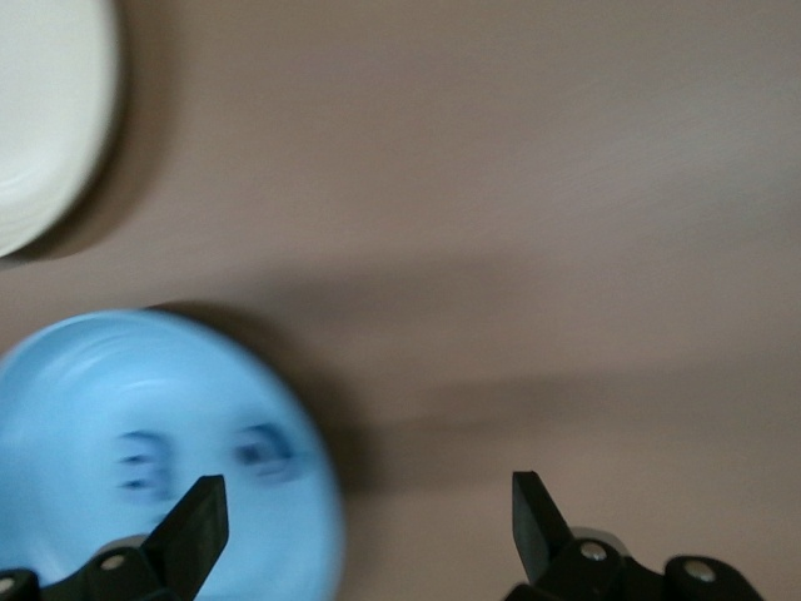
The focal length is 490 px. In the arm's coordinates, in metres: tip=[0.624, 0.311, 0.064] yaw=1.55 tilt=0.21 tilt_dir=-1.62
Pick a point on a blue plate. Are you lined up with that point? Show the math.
Blue plate: pixel (127, 406)
Going straight down, the gripper lands at: (407, 413)
Gap right in the image ≈ -0.143 m
Gap up in the image ≈ 0.000 m
Image right, in the arm's axes = (cos(yaw), sin(yaw)) = (cos(1.55), sin(1.55)) = (0.021, 1.000)
Image up, in the arm's axes = (-sin(yaw), cos(yaw)) = (-1.000, 0.021)
Move = gap right * image right + gap up * image up = -0.143 * (0.021, 1.000) + 0.000 * (-1.000, 0.021) = (-0.003, -0.143) m
New position = tip + move = (0.624, 0.311) + (-0.003, -0.143) = (0.621, 0.168) m
Distance to move = sqrt((-0.003)^2 + (-0.143)^2) = 0.143 m
Lined up (within 0.02 m)? 0.143 >= 0.02, so no
